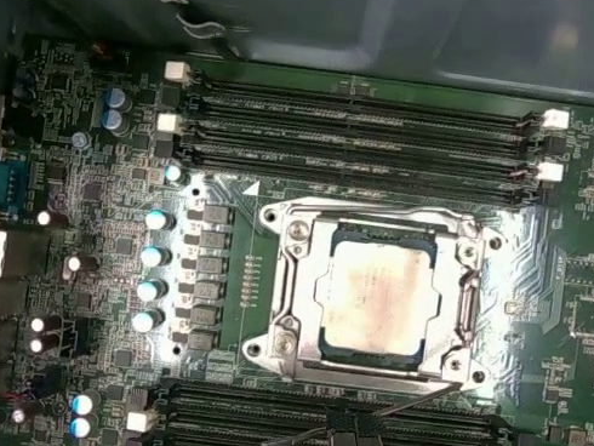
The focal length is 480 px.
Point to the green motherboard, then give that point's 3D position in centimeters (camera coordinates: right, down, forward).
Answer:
(593, 315), at (12.6, 3.9, 19.5)

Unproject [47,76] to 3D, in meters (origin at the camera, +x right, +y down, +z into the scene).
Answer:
(-0.105, -0.061, 0.211)

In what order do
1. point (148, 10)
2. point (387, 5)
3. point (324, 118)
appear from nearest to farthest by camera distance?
point (387, 5)
point (148, 10)
point (324, 118)

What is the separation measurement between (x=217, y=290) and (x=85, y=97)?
0.326 ft

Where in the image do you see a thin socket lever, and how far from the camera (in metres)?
[394,409], 0.192 metres

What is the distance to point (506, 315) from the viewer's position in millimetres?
196

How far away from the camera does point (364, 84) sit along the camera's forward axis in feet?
0.669

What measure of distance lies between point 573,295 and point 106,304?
198 millimetres

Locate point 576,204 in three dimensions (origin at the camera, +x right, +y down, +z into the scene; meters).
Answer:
(0.119, -0.008, 0.198)

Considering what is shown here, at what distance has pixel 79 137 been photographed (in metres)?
0.206

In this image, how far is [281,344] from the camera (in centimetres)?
19.4

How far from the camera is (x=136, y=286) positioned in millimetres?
203

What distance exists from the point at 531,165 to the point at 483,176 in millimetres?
19

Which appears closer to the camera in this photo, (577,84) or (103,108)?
(577,84)

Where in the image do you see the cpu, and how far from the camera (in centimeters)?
(377, 295), 19.1 centimeters

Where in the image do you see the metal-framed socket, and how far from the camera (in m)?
[283,304], 0.196 m

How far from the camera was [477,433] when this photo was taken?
0.628ft

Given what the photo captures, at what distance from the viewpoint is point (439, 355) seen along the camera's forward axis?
19.0 centimetres

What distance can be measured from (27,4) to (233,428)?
0.176 meters

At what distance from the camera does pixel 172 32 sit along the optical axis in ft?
0.636
